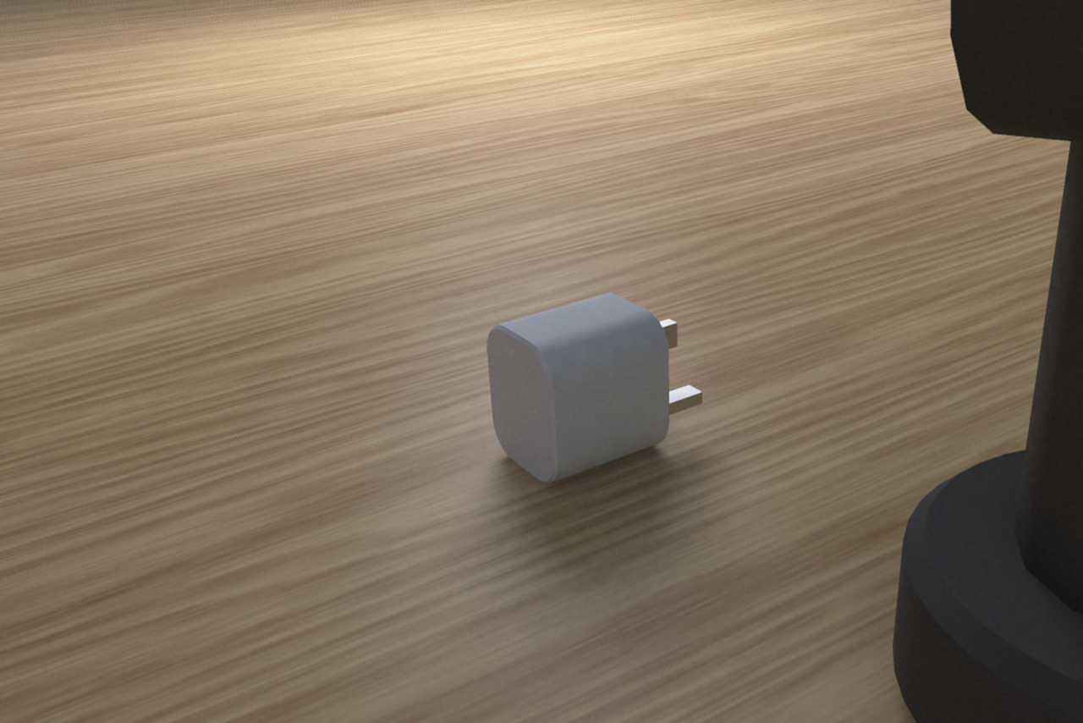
**Question:** Please tell me the depth of the charger @ (582,385) as seen from the camera.
**Answer:** 30.0 cm

**Question:** The point at (673,216) or the point at (892,563): which one is nearer the camera?
**Answer:** the point at (892,563)

**Question:** Depth of the point at (504,356) from the viewer?
**Answer:** 31.3 cm

